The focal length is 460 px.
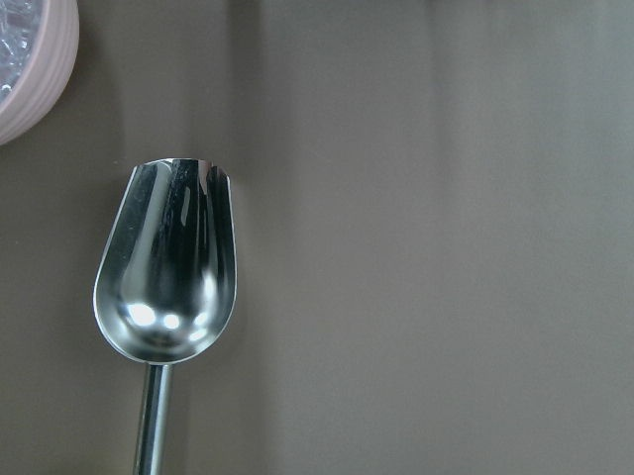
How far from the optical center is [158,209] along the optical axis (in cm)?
33.2

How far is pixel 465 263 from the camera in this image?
35.4 centimetres

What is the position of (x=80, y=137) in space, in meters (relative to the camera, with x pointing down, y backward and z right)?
(-0.077, -0.354, -0.184)

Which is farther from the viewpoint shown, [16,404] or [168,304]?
[16,404]

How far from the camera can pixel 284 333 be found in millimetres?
359

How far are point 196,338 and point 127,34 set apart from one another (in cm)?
23.7

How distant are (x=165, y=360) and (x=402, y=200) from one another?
208 millimetres

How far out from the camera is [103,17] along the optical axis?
0.349m

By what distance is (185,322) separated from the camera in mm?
323

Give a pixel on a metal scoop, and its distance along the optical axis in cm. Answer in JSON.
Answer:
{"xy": [168, 262], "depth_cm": 32.7}

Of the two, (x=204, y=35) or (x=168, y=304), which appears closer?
(x=168, y=304)

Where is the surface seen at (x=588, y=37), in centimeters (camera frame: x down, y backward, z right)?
(-15.0, -34.4, 20.4)

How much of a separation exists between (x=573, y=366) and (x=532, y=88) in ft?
0.713

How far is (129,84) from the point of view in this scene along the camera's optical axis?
35.1 centimetres

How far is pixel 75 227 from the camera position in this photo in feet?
1.172

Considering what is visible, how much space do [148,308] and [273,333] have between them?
0.315ft

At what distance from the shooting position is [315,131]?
35.1 centimetres
